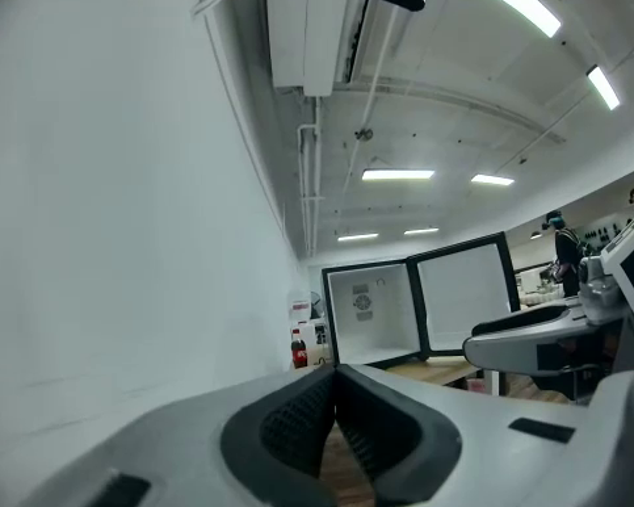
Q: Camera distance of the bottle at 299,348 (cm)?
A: 77.9 centimetres.
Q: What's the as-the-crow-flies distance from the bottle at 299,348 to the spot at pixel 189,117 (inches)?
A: 38.0 inches.
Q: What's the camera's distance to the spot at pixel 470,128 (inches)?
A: 96.2 inches.
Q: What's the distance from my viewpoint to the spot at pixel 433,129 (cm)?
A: 259.2 centimetres.
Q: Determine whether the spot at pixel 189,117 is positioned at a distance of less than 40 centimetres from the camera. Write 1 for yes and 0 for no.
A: 0
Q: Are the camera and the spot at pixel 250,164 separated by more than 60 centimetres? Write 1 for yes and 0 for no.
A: 1
